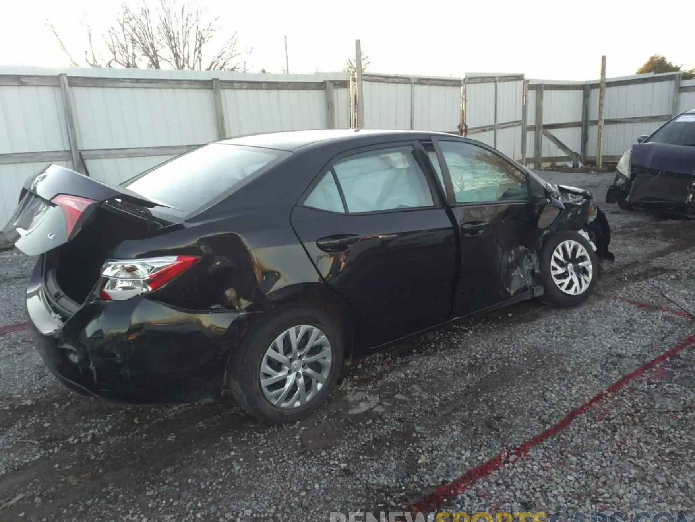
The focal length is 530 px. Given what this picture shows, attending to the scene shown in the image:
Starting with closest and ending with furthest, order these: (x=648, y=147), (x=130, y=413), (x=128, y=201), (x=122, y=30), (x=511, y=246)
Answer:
(x=128, y=201)
(x=130, y=413)
(x=511, y=246)
(x=648, y=147)
(x=122, y=30)

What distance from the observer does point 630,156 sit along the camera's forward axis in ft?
25.9

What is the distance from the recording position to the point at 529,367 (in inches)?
141

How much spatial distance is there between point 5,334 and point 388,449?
341 centimetres

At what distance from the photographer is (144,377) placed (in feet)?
8.15

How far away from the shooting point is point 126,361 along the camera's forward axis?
2.44 m

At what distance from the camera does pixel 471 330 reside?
13.8 ft

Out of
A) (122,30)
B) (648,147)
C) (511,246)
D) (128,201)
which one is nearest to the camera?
(128,201)

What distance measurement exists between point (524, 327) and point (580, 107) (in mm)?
13489

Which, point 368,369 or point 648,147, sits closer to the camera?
point 368,369

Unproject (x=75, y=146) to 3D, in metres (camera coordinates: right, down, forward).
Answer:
(-4.14, -1.74, 8.01)

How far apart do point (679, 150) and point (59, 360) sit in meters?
7.97

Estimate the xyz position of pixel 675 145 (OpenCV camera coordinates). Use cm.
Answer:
(470, -165, 768)

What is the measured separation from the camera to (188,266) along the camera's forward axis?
2.49m

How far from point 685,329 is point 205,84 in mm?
7860

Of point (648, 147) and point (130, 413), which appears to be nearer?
point (130, 413)

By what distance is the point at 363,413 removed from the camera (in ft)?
10.0

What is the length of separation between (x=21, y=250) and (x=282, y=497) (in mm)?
1685

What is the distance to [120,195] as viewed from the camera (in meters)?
2.45

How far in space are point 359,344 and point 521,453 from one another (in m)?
1.08

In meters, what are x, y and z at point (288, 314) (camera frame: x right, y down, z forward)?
(-0.31, 0.28, 2.81)

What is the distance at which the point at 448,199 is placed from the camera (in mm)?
3550

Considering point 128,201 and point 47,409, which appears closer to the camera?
point 128,201
